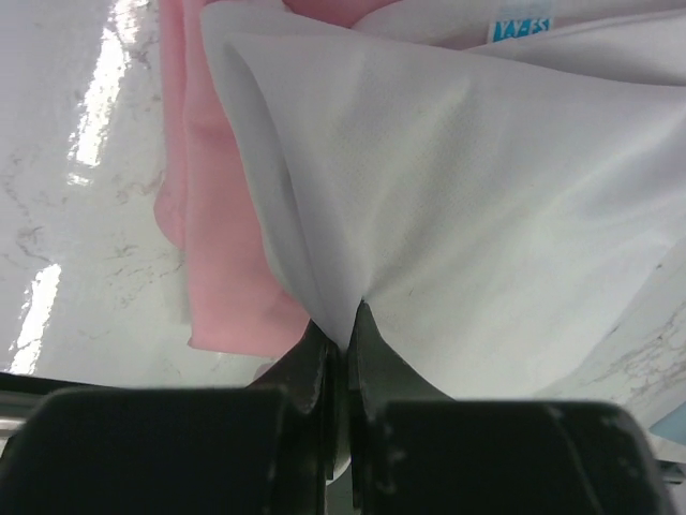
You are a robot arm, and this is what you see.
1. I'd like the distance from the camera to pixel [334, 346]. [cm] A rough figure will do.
Around 10 cm
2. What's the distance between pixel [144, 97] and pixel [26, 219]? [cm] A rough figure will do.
Around 8 cm
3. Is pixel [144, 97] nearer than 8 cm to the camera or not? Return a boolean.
False
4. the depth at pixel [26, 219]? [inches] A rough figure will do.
Around 8 in
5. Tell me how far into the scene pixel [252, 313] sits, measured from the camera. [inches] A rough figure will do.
Around 10 in
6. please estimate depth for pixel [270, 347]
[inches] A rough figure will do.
Around 10 in
